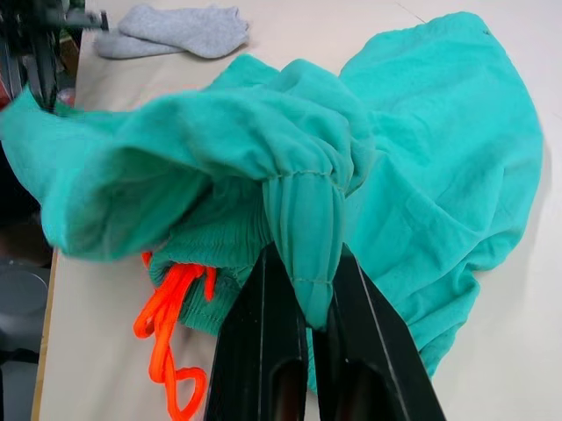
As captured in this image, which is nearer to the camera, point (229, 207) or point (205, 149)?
point (205, 149)

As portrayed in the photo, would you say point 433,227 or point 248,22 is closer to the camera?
point 433,227

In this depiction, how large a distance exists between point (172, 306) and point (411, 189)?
123 mm

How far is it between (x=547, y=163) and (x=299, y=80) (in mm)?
209

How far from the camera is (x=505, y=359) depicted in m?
0.159

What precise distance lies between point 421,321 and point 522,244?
3.40 inches

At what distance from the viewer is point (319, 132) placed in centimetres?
7.7

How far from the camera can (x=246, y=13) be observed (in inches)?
17.85

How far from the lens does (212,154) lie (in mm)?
71

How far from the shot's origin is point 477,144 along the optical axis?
20.5 cm

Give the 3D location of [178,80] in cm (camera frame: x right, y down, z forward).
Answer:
(-10.6, -13.3, 35.5)

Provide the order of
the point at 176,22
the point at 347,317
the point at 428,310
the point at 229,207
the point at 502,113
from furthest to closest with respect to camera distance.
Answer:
the point at 176,22, the point at 502,113, the point at 428,310, the point at 229,207, the point at 347,317

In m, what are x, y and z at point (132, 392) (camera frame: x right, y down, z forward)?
(-0.080, 0.100, 0.182)

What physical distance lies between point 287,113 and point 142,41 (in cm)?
39.5

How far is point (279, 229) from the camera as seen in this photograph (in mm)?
69

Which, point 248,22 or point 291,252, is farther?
point 248,22

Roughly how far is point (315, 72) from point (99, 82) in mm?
351

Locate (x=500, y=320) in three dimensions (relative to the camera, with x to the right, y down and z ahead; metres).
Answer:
(0.111, 0.057, 0.170)

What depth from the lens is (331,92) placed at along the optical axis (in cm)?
10.3

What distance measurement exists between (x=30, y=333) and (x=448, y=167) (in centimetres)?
41.7

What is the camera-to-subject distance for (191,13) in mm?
397

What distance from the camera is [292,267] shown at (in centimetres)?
6.5

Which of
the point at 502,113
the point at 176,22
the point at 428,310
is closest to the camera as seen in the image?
the point at 428,310
